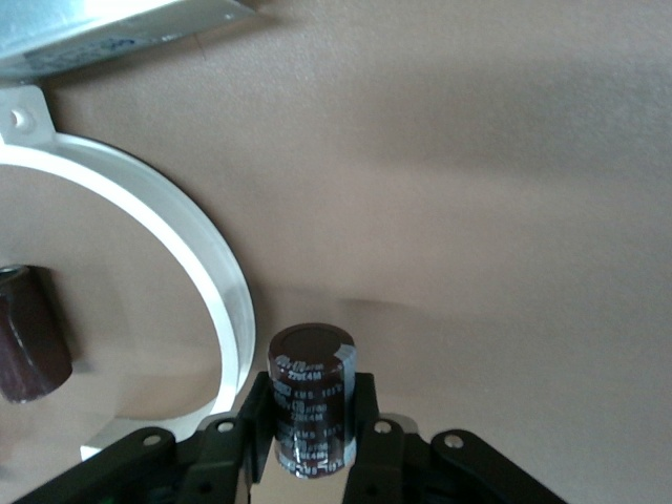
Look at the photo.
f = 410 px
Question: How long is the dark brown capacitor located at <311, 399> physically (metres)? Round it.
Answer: ~0.05m

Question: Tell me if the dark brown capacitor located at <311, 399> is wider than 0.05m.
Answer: No

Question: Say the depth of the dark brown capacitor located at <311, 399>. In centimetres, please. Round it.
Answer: ~13cm

